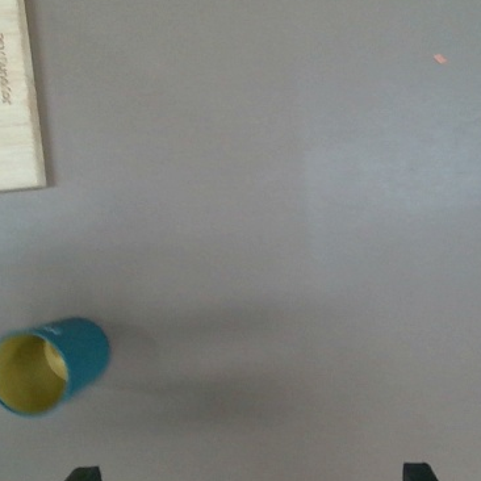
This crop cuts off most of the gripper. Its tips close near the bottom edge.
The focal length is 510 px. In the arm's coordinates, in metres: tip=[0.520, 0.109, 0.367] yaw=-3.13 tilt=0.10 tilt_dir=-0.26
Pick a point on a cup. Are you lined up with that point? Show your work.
Cup: at (37, 367)
Where the gripper would land: (306, 312)
Offset right in the image: about -0.283 m
Offset up in the image: about -0.056 m
Image right, in the arm's axes = (cos(yaw), sin(yaw)) = (cos(-3.13), sin(-3.13)) = (-1.000, -0.012)
Image up, in the arm's axes = (-sin(yaw), cos(yaw)) = (0.012, -1.000)
Move = offset right * image right + offset up * image up = -0.283 * (-1.000, -0.012) + (-0.056) * (0.012, -1.000) = (0.282, 0.059) m
Target = tip + move = (0.520, 0.109) + (0.282, 0.059) = (0.802, 0.168) m
Distance to move = sqrt(0.282^2 + 0.059^2) = 0.288 m
Lined up (within 0.02 m)? 0.288 >= 0.02, so no
